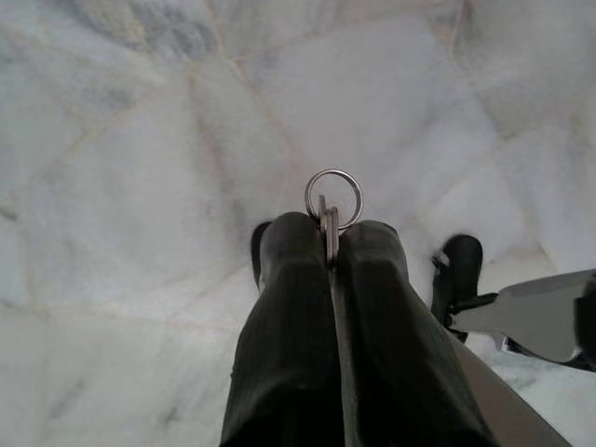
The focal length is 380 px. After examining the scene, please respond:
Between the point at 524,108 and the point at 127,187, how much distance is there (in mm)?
668

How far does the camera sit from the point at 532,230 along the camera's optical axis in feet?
2.119

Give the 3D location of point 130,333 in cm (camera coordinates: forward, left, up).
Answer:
(62.3, 28.3, -18.2)

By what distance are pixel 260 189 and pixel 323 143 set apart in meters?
0.127

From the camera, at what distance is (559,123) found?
630 mm

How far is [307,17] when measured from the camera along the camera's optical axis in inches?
23.36

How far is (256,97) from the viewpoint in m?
0.600

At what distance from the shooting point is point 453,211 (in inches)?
25.09

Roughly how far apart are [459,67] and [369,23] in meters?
0.165

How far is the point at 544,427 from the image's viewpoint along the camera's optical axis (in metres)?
0.164

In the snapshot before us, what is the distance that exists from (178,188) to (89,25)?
28.5 cm

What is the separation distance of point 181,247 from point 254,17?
0.384m

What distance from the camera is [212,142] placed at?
60.3 cm

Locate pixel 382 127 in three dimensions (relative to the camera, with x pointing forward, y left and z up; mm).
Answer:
(617, -132, 159)

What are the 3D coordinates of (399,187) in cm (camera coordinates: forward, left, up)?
(62.8, -16.2, 6.1)

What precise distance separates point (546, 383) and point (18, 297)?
3.034 feet

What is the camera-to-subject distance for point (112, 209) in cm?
60.6

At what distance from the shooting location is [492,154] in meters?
0.631
